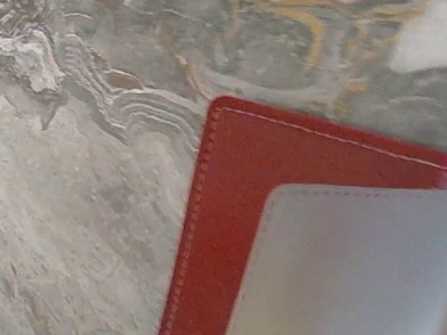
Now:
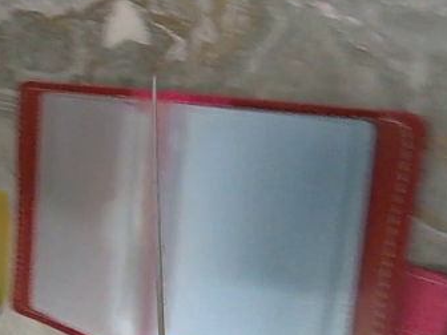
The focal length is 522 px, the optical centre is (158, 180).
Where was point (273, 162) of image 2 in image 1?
out of view
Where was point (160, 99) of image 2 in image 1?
out of view
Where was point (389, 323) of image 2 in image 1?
out of view
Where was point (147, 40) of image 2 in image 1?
out of view
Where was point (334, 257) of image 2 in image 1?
out of view
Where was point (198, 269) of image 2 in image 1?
out of view
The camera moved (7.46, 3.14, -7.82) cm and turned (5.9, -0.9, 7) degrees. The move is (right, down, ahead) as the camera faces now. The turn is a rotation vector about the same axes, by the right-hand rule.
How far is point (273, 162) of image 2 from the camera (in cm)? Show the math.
Same point in image 1: out of view, so can't triangulate
Estimated depth ≈ 16.4 cm
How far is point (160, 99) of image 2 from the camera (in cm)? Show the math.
Same point in image 1: out of view, so can't triangulate
Estimated depth ≈ 18.9 cm
